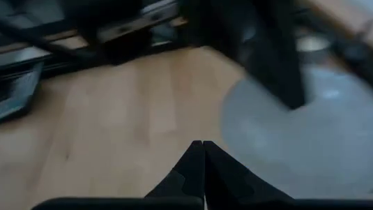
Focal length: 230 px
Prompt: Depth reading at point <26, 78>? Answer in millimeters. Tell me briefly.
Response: Estimated at 478 millimetres.

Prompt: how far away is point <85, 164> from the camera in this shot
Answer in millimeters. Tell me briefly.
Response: It's 331 millimetres away.

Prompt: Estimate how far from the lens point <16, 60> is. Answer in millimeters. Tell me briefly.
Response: The camera is 572 millimetres from point <16, 60>.

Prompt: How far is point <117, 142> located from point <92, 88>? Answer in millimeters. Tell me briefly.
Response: Approximately 165 millimetres.

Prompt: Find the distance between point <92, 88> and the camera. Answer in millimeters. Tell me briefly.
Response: Roughly 457 millimetres from the viewpoint.

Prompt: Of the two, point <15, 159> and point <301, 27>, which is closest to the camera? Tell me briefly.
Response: Point <15, 159> is closer to the camera.

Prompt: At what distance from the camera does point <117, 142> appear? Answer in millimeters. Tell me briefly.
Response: 349 millimetres or so.

